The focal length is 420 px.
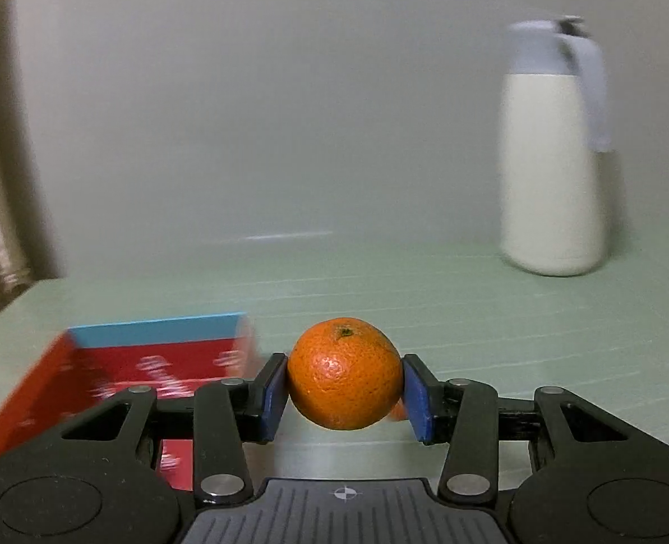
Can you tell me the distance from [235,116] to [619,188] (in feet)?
1.766

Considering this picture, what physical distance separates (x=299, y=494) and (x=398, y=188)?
497mm

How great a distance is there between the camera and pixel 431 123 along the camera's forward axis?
488mm

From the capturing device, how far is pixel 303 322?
39.9 cm

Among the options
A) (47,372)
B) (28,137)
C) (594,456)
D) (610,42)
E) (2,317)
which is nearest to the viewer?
(594,456)

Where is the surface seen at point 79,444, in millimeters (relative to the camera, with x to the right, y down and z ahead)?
(-50, 34, 66)

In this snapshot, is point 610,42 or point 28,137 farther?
point 28,137

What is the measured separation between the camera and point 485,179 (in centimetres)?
50.6

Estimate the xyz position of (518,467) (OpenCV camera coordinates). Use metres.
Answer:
(0.104, 0.112, 0.202)

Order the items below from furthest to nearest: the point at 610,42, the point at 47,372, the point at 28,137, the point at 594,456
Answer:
the point at 28,137, the point at 610,42, the point at 47,372, the point at 594,456

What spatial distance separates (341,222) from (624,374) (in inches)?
15.48

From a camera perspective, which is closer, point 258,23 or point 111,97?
point 258,23

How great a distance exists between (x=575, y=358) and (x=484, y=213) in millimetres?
277

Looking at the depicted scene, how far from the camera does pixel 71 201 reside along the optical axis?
597 millimetres

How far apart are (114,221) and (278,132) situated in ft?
1.011

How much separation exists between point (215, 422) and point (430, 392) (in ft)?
0.184

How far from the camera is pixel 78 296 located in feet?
1.696

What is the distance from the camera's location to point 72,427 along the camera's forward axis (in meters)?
0.074

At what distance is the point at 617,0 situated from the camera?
0.374 metres

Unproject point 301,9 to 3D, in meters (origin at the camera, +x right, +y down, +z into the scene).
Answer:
(-0.043, -0.328, 0.450)

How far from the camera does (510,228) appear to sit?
43.3cm

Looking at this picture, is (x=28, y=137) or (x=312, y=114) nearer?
(x=312, y=114)

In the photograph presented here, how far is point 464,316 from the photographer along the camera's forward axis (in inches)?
14.69
